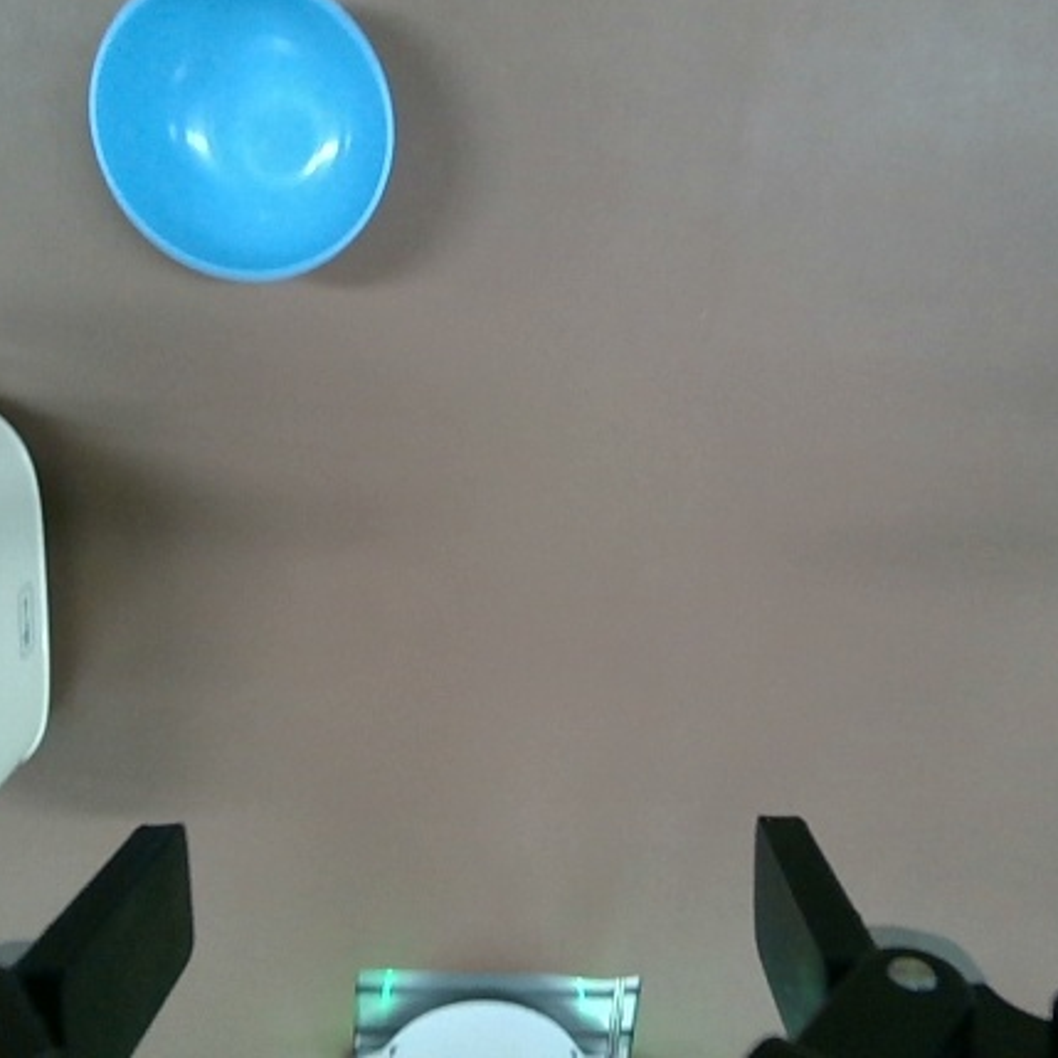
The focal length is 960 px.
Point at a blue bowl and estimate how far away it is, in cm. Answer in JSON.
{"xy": [242, 102], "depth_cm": 46.8}
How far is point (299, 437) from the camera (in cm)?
53.0
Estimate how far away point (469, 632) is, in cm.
57.2
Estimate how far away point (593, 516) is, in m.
0.551
